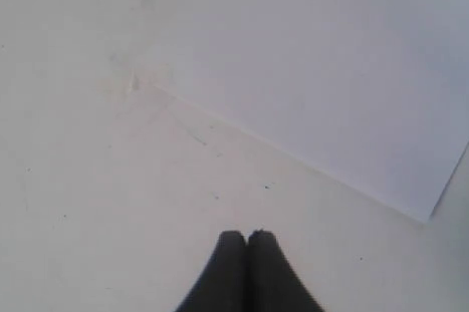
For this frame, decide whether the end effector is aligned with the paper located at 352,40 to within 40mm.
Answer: no
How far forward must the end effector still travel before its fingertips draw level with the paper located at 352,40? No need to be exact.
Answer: 214mm
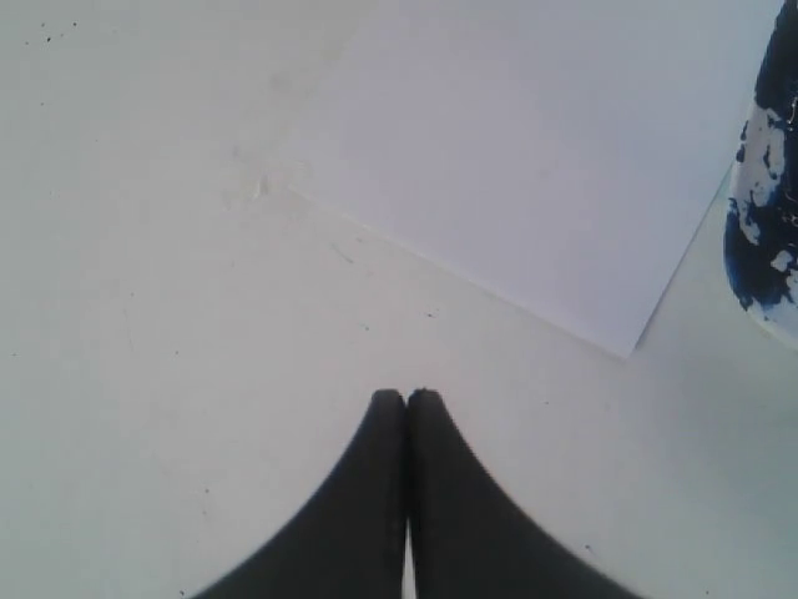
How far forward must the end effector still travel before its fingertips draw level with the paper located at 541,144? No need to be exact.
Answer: 207mm
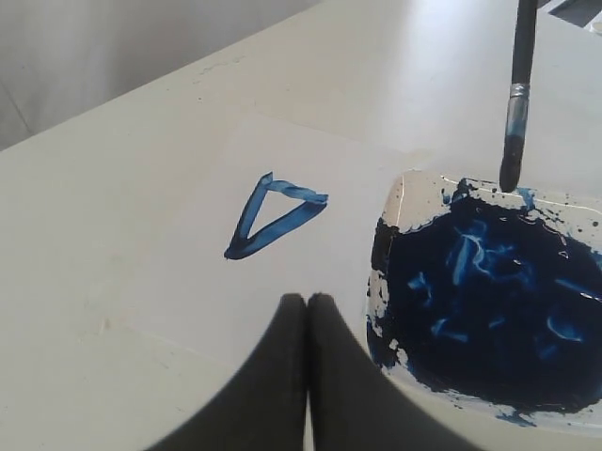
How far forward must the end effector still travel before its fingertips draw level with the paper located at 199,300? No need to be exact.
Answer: 266mm
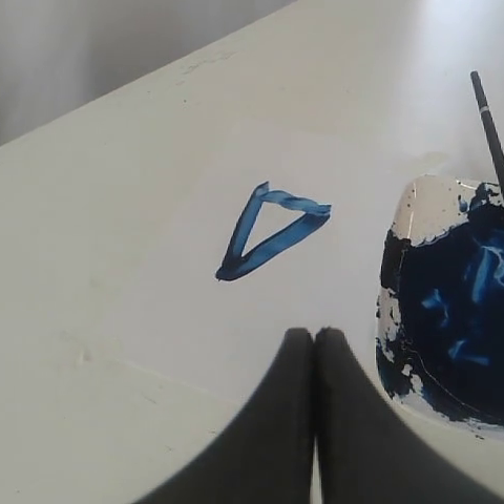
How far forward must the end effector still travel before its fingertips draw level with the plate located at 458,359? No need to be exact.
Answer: 232mm
